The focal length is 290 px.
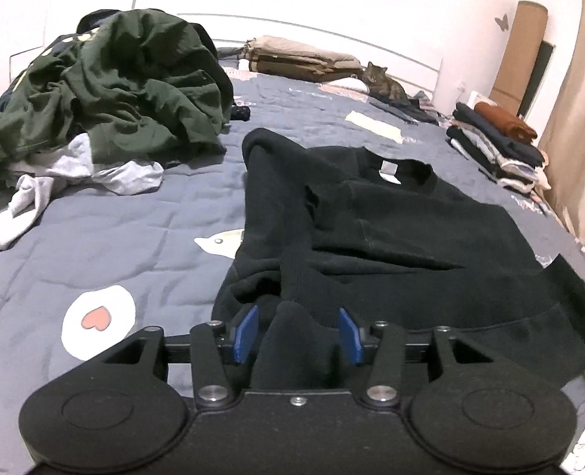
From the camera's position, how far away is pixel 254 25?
1.33 meters

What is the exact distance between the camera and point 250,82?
1.03 meters

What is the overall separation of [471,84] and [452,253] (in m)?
2.14

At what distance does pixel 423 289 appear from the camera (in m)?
0.25

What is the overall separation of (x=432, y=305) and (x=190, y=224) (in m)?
0.26

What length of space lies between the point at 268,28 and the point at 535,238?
1.65 meters

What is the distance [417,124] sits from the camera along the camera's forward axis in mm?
1077

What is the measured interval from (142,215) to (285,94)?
0.81 metres

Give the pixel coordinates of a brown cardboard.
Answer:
(514, 53)

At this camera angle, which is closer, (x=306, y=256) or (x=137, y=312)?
(x=137, y=312)

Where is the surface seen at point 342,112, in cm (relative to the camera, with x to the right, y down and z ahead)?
(16.8, -42.2, 89.7)

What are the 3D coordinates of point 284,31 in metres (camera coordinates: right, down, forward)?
(-0.053, -1.210, 1.366)

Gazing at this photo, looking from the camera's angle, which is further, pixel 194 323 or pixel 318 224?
pixel 318 224

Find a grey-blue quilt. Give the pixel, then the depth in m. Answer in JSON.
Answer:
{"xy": [110, 233], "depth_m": 0.258}

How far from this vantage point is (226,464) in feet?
0.13

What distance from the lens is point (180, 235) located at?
0.28 metres

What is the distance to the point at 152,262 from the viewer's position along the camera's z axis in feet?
0.80

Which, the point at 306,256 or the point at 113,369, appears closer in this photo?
the point at 113,369

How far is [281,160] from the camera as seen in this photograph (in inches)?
13.22

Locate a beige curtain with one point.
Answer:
(575, 141)
